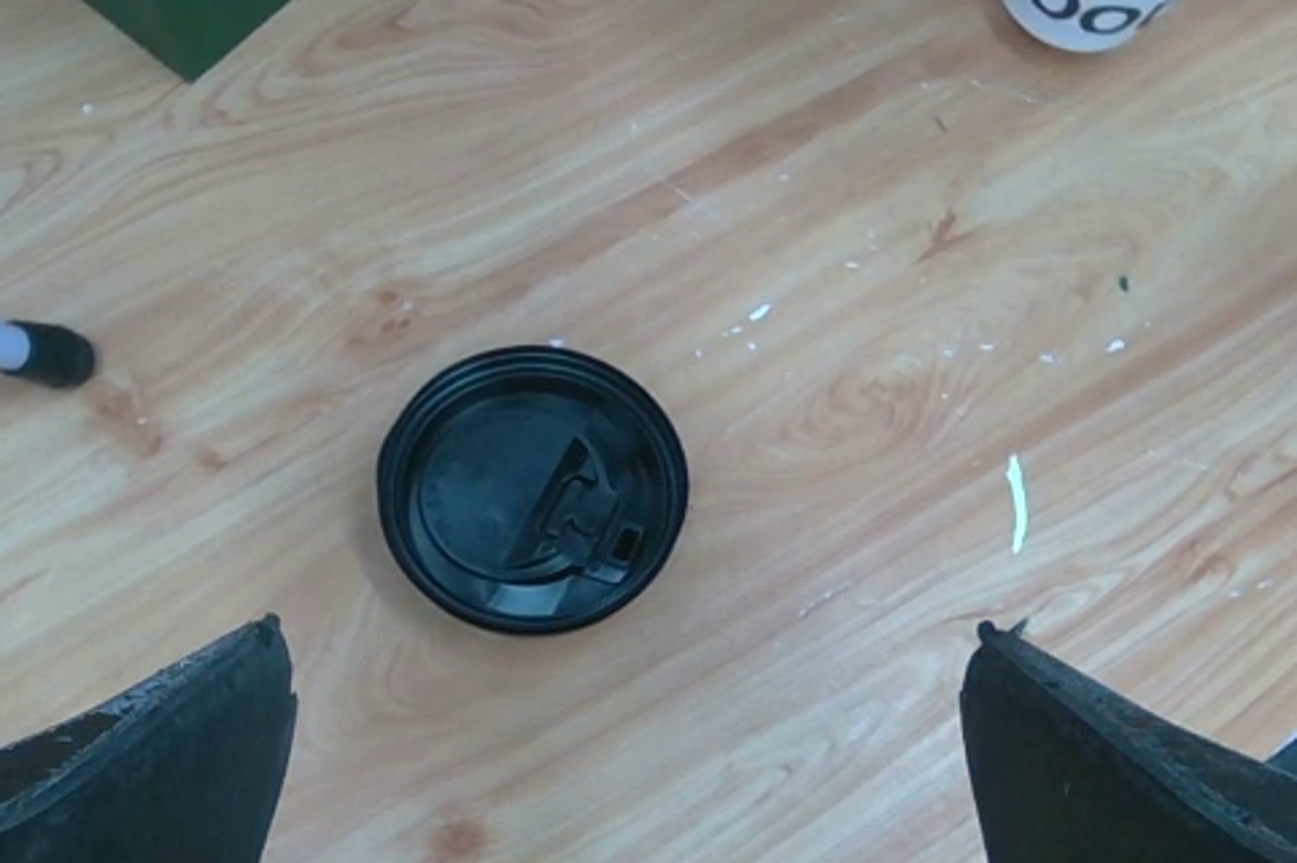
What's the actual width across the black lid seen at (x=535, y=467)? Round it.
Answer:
9 cm.
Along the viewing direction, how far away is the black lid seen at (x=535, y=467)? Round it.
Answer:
36 cm.
